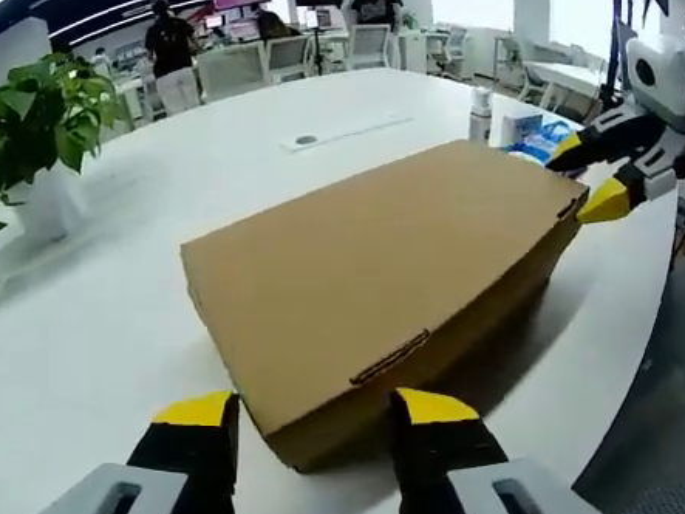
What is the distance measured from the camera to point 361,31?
258.2 centimetres

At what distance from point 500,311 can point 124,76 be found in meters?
5.644

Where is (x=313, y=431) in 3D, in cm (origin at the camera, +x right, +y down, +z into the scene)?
(-1.0, 6.9, 11.6)

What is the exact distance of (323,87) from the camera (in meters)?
0.929

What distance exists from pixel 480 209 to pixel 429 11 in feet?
19.679

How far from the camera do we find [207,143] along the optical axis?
62.3 cm

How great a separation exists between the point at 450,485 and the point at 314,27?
422.0 cm

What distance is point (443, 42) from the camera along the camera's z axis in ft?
12.560

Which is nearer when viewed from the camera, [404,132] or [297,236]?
[297,236]

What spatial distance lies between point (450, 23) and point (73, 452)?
6024 mm

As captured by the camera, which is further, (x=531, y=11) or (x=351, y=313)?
(x=531, y=11)

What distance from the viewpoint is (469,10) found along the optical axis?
3.826 meters

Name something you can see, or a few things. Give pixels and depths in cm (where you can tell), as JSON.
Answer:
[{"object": "shut brown cardboard shoe box", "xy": [384, 268], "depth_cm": 16.6}, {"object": "white table", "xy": [90, 346], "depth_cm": 24.5}, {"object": "potted plant", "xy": [28, 129]}]

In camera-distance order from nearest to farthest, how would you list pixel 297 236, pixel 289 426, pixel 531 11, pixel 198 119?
pixel 289 426
pixel 297 236
pixel 198 119
pixel 531 11

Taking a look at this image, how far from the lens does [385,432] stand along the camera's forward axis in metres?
0.195

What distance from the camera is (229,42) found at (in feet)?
9.180

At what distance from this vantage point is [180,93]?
2.236 meters

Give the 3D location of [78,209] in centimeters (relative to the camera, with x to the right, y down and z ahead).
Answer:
(-44.3, -7.7, 41.3)
